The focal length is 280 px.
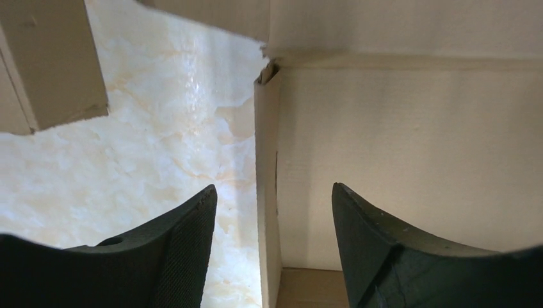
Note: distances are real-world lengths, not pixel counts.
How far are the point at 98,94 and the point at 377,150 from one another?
20.4 cm

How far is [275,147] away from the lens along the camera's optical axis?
0.199 meters

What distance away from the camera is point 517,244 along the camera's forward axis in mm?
225

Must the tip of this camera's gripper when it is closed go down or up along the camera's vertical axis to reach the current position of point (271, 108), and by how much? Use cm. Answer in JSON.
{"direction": "up", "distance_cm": 4.7}

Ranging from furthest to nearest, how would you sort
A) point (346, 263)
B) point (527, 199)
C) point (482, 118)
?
point (527, 199) > point (482, 118) > point (346, 263)

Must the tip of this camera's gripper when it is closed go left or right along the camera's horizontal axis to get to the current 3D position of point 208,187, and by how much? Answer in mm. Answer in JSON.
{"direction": "left", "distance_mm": 34}

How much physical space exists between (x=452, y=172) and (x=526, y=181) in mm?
54

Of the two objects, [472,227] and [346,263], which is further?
[472,227]

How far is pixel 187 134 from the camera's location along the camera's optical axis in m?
0.211

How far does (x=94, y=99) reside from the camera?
0.190 meters

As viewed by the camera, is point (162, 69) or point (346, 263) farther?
point (162, 69)

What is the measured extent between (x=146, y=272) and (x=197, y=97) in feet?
0.494

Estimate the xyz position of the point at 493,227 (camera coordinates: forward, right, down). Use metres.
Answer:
(0.222, 0.177, 0.060)

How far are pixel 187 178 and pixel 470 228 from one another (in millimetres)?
236

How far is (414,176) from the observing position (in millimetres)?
209

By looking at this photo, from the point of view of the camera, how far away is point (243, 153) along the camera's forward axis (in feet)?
0.699

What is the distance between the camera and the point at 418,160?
0.203 m

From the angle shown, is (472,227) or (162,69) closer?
(162,69)

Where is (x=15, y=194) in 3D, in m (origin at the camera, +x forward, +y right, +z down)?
(0.252, -0.241, 0.037)

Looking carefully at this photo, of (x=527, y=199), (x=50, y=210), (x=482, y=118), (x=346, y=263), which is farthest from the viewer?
(x=50, y=210)

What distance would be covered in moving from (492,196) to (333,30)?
0.189 m

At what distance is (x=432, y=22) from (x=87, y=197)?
285mm

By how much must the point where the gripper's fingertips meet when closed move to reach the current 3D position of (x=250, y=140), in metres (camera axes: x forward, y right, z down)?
(0.059, -0.020, -0.029)

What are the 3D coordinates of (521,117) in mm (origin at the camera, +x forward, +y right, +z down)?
(183, 164, -24)

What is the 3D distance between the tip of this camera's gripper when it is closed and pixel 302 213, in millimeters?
92

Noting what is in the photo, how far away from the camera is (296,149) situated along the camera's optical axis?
20.8 centimetres

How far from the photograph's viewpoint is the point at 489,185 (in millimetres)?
207
